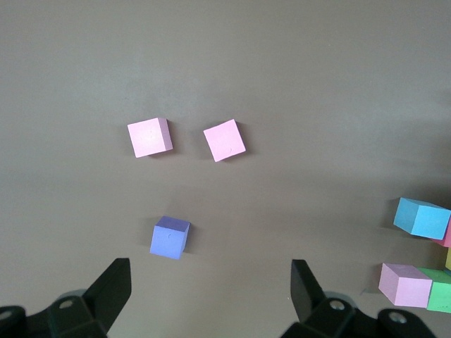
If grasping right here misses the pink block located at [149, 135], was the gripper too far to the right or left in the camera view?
right

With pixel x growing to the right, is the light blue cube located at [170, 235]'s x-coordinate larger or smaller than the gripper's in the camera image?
smaller

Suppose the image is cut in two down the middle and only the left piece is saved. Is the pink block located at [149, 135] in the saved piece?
yes

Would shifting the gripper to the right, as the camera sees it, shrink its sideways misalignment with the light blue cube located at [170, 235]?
no

